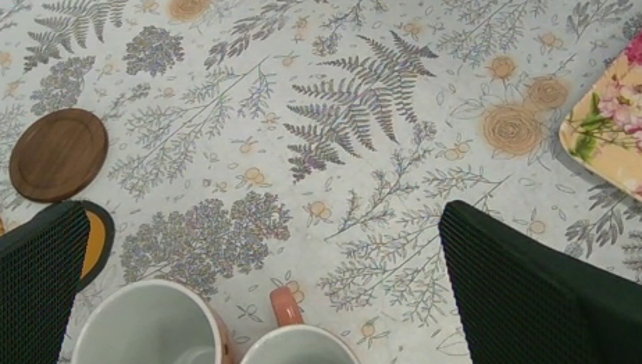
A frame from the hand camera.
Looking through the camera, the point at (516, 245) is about 11.5 centimetres away.
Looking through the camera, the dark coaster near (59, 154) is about 49.0 centimetres away.
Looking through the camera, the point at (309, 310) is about 40.8 centimetres away.
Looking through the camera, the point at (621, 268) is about 39.3 centimetres away.
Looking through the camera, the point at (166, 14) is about 55.1 centimetres away.
